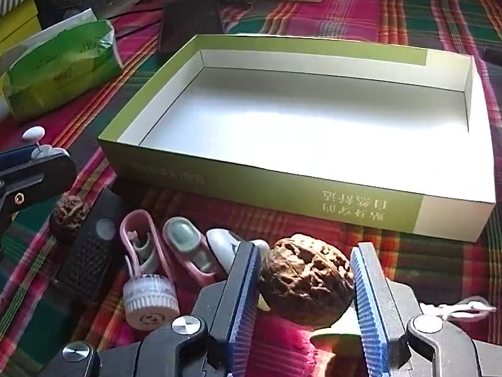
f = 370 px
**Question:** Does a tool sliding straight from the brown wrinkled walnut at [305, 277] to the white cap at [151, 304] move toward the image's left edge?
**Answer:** Yes.

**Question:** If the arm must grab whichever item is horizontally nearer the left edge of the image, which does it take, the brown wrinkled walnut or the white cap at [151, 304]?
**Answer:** The white cap.

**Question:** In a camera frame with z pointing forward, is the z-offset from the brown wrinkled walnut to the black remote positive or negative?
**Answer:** Positive.

